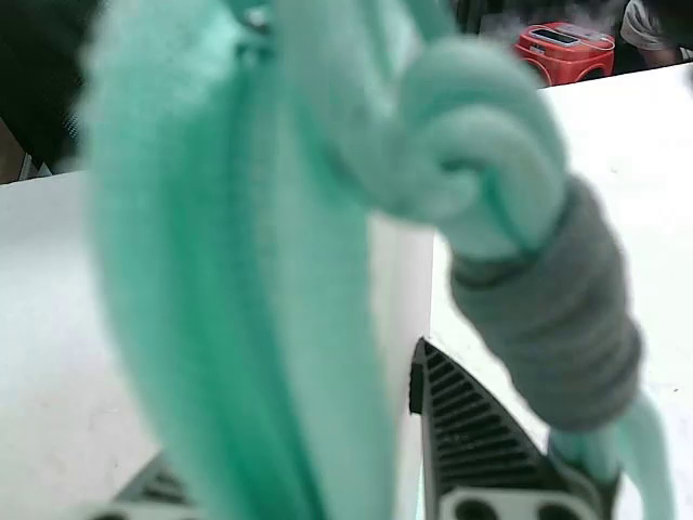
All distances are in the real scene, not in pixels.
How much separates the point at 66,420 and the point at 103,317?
0.067 m

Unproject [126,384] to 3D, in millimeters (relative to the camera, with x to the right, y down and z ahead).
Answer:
(-118, 67, 262)

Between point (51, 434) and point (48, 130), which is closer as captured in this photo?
point (51, 434)

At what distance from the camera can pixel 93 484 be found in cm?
22.3

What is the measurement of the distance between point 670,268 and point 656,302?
38 millimetres

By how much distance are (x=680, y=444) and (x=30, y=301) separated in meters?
0.367

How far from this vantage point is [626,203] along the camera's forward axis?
14.60 inches

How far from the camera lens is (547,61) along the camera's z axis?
1.438m

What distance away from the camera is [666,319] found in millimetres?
285

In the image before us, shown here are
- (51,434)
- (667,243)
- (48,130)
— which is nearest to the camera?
(51,434)

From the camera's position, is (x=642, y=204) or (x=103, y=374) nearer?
(x=103, y=374)

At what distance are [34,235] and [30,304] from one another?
0.070 metres

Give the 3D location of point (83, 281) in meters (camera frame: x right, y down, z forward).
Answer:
(-0.172, 0.015, 0.320)

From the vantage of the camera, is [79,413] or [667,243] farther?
[667,243]

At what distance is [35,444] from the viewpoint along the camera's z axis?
0.784 feet

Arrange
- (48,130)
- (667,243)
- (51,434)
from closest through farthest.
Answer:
(51,434), (667,243), (48,130)

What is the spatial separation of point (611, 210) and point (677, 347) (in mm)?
128

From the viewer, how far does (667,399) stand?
0.247 m

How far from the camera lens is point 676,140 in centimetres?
43.6

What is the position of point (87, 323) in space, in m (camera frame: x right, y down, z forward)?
(-0.156, 0.039, 0.294)

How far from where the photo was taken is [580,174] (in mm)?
402

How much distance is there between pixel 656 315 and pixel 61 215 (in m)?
0.409

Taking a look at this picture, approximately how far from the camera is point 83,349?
28.0 centimetres
